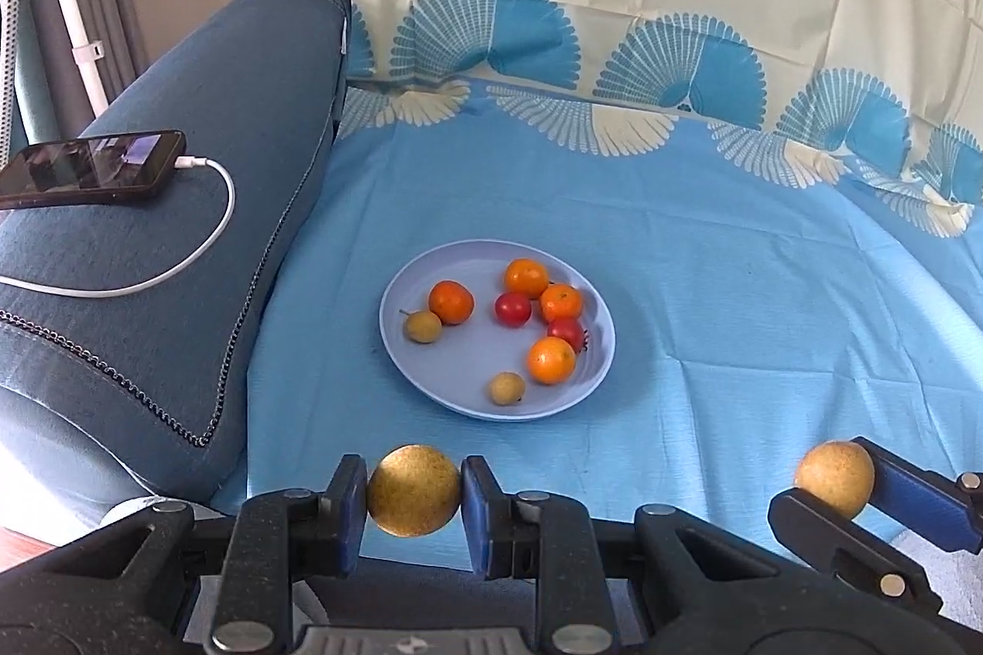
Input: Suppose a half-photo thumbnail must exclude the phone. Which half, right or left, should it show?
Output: right
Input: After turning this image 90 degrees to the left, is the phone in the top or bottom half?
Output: bottom
